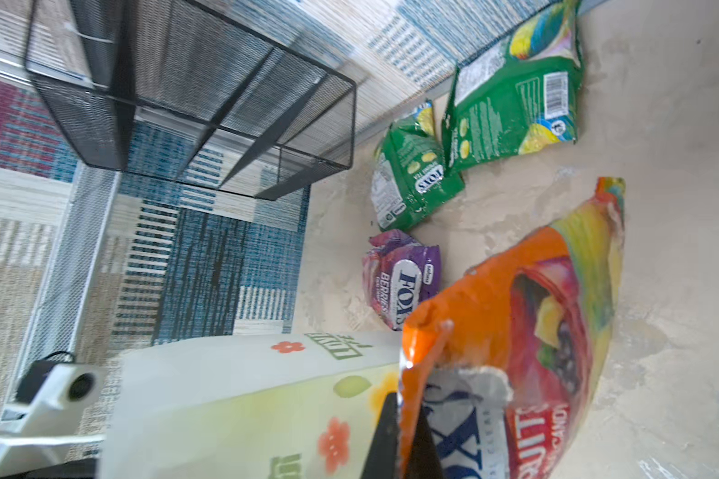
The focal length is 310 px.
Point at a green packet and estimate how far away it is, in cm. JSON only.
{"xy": [511, 110], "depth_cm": 29.3}
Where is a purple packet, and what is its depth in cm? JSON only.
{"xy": [401, 265], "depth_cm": 34.7}
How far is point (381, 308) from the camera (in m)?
0.372
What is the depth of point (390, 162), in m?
0.416
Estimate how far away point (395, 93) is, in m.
0.499
